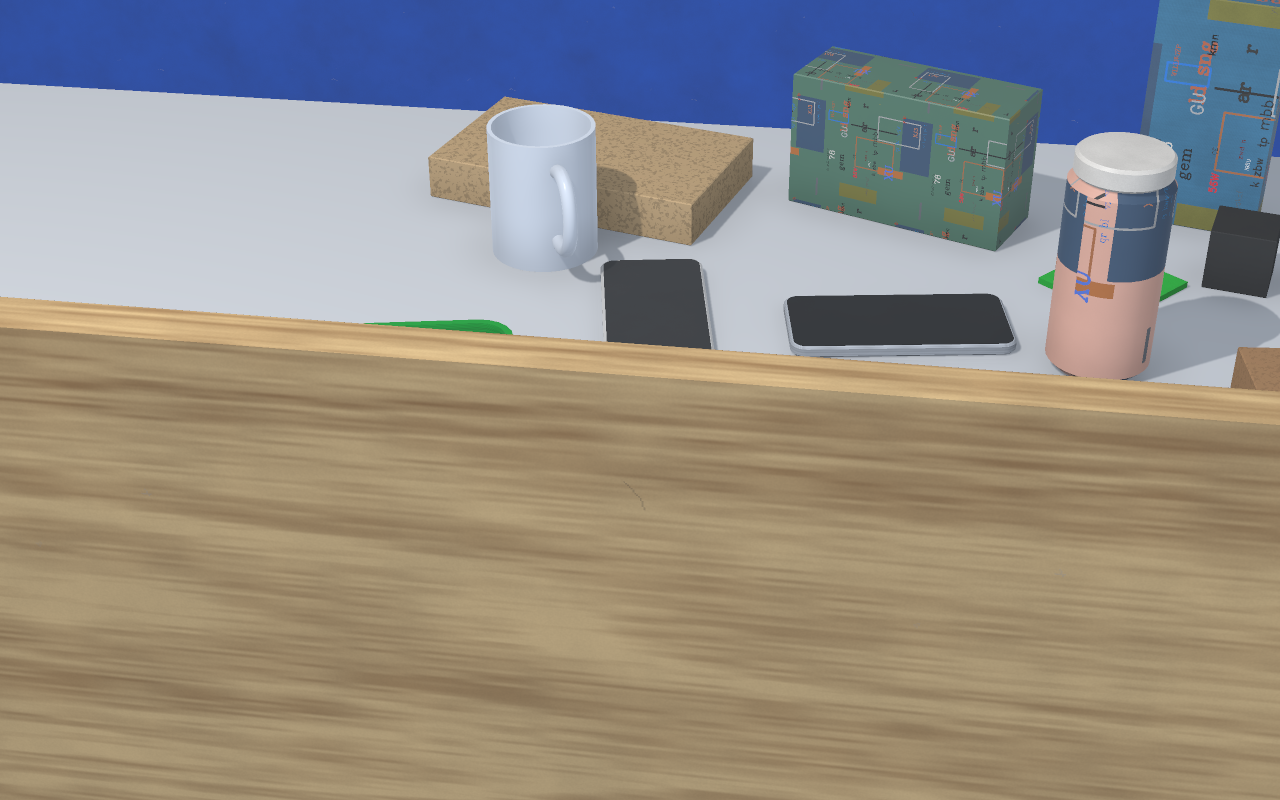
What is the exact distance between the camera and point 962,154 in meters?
1.31

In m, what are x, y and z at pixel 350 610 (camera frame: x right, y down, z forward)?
(-0.103, 0.075, 0.660)

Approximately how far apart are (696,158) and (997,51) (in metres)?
0.37

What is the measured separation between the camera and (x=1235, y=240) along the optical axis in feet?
4.14

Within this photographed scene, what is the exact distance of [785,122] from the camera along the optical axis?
5.533ft

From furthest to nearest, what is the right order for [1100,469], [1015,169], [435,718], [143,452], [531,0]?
[531,0], [1015,169], [435,718], [143,452], [1100,469]

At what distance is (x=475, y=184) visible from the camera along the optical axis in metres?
1.40

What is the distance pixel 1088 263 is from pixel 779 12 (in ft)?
1.90

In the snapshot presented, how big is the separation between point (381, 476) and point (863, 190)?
2.642ft

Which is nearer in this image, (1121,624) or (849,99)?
(1121,624)

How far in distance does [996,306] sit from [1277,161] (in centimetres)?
36.2

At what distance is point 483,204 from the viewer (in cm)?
140.2

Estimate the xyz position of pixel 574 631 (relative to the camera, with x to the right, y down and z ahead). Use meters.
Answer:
(-0.023, 0.081, 0.649)

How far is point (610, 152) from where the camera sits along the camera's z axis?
4.609 feet

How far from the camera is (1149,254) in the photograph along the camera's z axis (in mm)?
1129

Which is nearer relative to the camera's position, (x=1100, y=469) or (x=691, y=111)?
(x=1100, y=469)

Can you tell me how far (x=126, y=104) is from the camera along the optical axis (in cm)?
157.4
